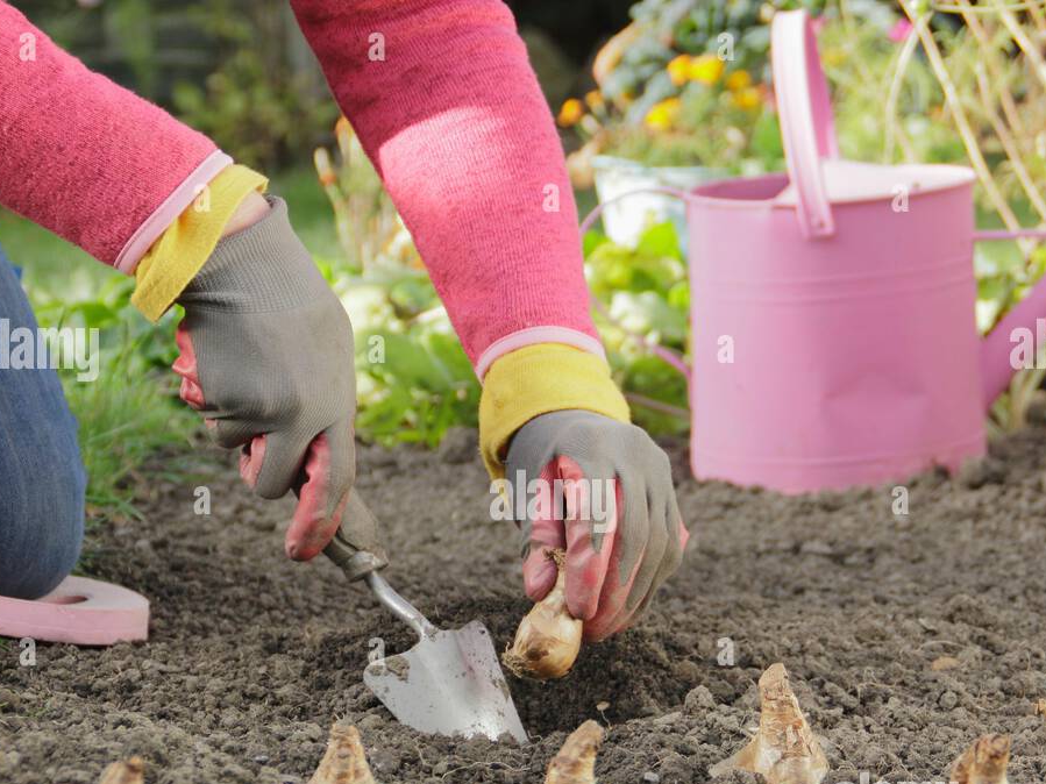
**Question:** From this photo, how wide is the metal trowel at (x=436, y=660)?
**Answer:** roughly 7 cm

**Question:** Ignore everything else; how wide is the gardening glove at (x=275, y=372)?
**Answer:** roughly 9 cm

**Question:** Range to the gardening glove at (x=275, y=372)?
**Answer:** roughly 130 cm

**Question:** Length of the straight line joining the gardening glove at (x=275, y=372) and the metal trowel at (x=436, y=660)?
**Answer:** roughly 20 cm

**Question:** Longest visible extent of the yellow cuff at (x=191, y=240)?
**Answer:** roughly 9 cm

